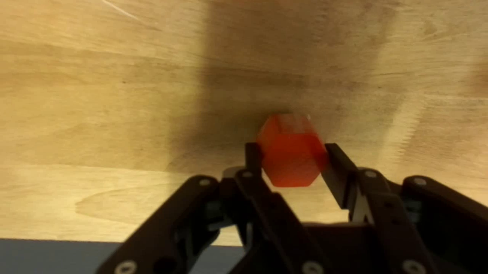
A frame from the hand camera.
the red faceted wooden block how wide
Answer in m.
0.033 m
